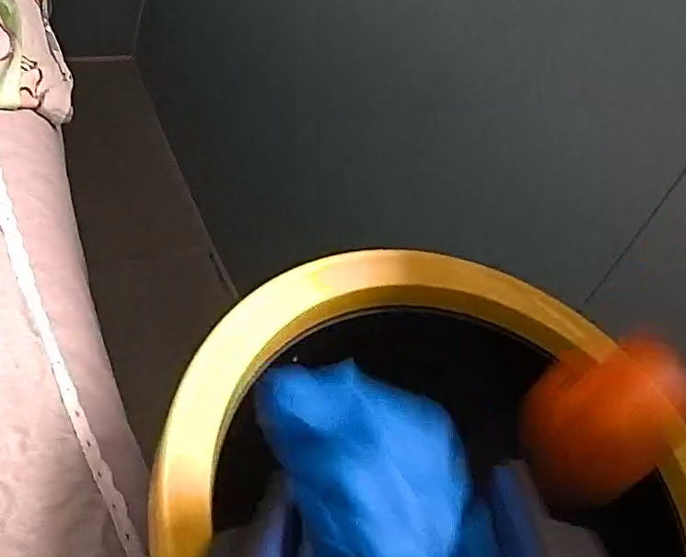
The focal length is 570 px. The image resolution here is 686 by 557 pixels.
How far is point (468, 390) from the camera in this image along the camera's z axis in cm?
30.5

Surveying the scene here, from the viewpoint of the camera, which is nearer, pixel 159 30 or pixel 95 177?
pixel 95 177

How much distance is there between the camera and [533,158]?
44.3cm

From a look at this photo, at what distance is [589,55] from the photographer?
0.383m

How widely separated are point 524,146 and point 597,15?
13.0 cm

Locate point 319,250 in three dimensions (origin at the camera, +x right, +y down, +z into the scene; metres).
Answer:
(-0.030, -0.036, 0.740)

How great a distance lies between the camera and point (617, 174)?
0.378 metres

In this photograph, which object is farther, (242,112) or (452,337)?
(242,112)

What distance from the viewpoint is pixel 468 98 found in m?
0.496

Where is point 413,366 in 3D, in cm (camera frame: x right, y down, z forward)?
(3.7, 4.6, 29.2)

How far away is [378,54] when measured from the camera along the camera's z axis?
59.7cm

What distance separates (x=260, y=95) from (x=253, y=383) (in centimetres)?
72.2

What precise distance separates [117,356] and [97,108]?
30.65 inches

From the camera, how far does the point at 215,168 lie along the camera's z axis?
102.0cm

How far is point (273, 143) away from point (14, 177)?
51.6 centimetres

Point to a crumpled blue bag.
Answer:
(380,481)

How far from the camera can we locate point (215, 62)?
0.999 metres
